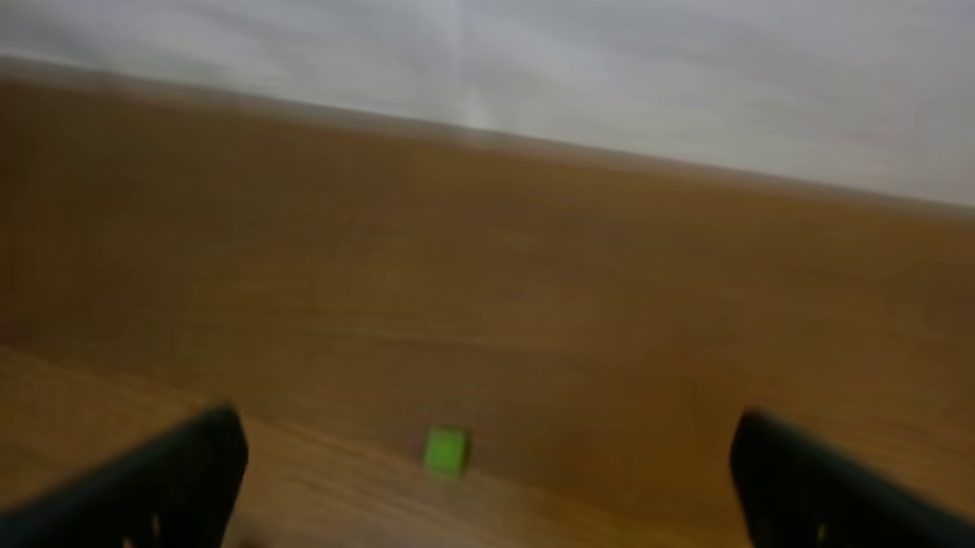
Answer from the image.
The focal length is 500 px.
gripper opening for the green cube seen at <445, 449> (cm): 3
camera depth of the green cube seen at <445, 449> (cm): 37
